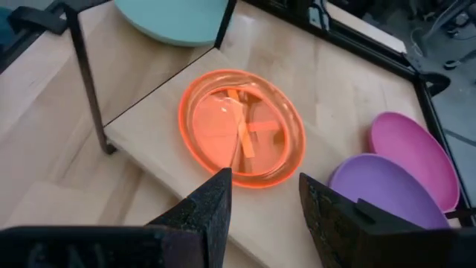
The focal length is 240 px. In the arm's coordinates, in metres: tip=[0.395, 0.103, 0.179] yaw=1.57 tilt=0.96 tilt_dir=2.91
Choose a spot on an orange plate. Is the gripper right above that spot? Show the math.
Orange plate: pixel (242, 126)
Where the gripper would land: (194, 239)
Offset right in the image ~ 0.037 m
Offset up in the image ~ 0.122 m
Image right, in the arm's axes = (cos(yaw), sin(yaw)) = (cos(1.57), sin(1.57)) = (0.001, 1.000)
Image up, in the arm's axes = (-sin(yaw), cos(yaw)) = (-1.000, 0.001)
Move = offset right * image right + offset up * image up = 0.037 * (0.001, 1.000) + 0.122 * (-1.000, 0.001) = (-0.122, 0.037) m
Goal = tip + move = (0.395, 0.103) + (-0.122, 0.037) = (0.273, 0.140) m
Distance to move = sqrt((-0.122)**2 + 0.037**2) = 0.127 m
Lined up (within 0.02 m)? 0.127 >= 0.02, so no
